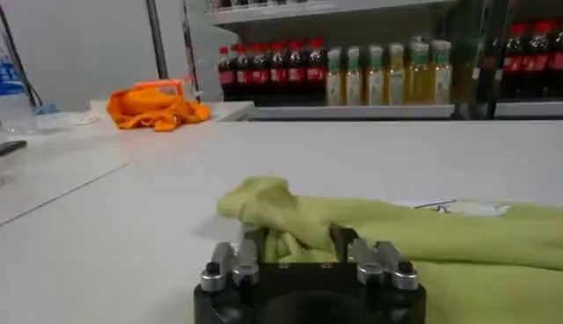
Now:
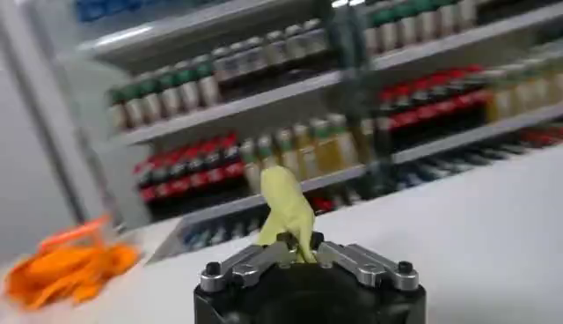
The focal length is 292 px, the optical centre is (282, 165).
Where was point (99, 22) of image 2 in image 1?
out of view
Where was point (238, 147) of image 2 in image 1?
[324, 53]
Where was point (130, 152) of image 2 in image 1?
[217, 35]
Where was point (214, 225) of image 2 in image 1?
hidden
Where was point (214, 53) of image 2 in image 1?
out of view
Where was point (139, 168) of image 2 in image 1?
[223, 52]
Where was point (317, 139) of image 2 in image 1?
[411, 64]
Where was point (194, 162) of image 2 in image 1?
[276, 58]
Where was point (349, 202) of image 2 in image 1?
hidden
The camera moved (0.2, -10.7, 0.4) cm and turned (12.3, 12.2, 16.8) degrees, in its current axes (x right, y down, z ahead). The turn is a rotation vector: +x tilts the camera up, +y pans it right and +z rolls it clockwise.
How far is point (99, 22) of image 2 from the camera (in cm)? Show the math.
In image 1: out of view, so can't triangulate
Depth ≈ 137.2 cm
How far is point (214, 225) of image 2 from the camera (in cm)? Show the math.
In image 1: hidden, so can't triangulate
Depth ≈ 130.7 cm
